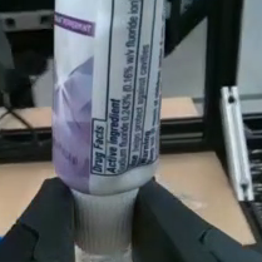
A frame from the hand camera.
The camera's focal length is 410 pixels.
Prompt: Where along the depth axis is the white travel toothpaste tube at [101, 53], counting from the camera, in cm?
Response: 7.7 cm

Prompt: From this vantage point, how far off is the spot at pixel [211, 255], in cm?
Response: 6.8 cm

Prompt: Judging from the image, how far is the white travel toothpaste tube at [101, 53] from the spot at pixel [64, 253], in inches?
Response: 1.5 in

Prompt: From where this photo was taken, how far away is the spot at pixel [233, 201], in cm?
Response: 53.6 cm

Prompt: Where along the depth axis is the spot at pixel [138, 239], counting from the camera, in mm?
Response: 92 mm

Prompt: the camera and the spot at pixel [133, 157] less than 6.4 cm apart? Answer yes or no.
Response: no

